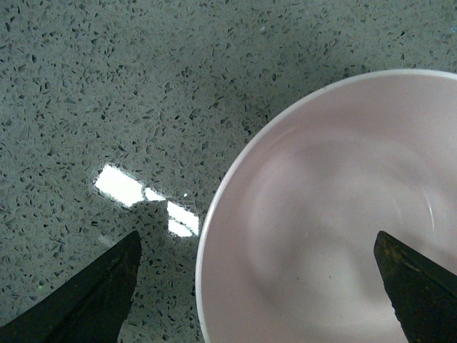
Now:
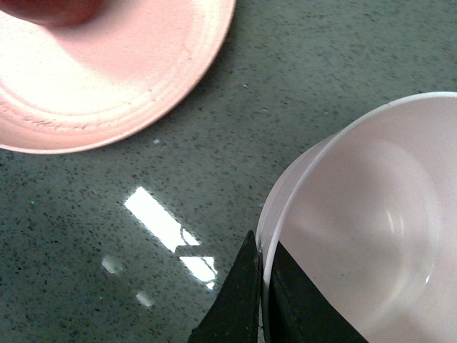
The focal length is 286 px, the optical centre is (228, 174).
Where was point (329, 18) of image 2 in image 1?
out of view
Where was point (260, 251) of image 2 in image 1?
on the gripper
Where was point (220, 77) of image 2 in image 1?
out of view
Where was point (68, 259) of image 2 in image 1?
out of view
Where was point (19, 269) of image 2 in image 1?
out of view
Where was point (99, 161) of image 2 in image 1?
out of view
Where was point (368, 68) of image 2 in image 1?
out of view
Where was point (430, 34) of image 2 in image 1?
out of view
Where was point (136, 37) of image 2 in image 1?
out of view
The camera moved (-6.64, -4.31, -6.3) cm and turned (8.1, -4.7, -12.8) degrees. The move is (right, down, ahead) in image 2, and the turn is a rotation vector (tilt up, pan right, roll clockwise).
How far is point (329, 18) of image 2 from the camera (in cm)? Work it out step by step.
Same point in image 1: out of view, so can't triangulate
Depth ≈ 20.9 cm
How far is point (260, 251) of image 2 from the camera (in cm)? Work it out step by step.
Same point in image 1: it moves with the camera, so can't triangulate
Depth ≈ 8.7 cm
